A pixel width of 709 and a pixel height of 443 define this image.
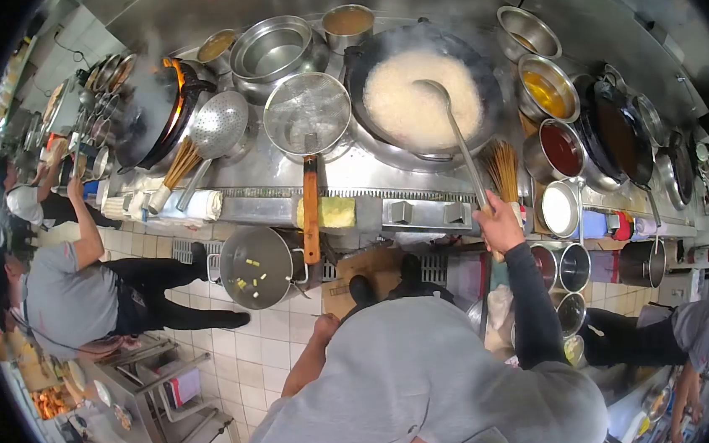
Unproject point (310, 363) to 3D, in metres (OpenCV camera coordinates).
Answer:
(-0.104, 0.319, 0.516)

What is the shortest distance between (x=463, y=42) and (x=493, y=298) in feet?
2.666

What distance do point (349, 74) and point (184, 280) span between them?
159.1 cm

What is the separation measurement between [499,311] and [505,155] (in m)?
0.471

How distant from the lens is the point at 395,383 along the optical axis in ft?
0.847

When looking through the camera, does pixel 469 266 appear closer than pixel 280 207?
No

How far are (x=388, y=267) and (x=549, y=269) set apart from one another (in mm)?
908

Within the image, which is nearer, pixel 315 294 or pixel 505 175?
pixel 505 175

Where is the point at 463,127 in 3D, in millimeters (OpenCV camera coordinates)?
(294, -258, 627)

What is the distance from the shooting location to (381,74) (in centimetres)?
67.1

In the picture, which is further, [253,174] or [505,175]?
[253,174]

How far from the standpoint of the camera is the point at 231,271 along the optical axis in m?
0.963

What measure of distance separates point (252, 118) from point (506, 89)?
38.32 inches

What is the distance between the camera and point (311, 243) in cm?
61.3

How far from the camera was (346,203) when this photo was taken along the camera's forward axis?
69.1 cm

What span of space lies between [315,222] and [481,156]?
56.7 cm

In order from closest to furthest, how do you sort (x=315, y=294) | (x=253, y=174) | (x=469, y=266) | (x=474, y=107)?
1. (x=474, y=107)
2. (x=253, y=174)
3. (x=469, y=266)
4. (x=315, y=294)

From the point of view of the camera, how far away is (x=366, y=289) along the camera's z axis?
140.7 cm

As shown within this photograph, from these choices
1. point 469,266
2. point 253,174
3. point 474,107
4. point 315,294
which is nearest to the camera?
point 474,107

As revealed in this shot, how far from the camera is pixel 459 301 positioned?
46.11 inches

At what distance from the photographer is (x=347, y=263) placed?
1.463 metres

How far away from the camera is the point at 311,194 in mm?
681

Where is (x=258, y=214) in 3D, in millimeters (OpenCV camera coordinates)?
(-291, -22, 749)
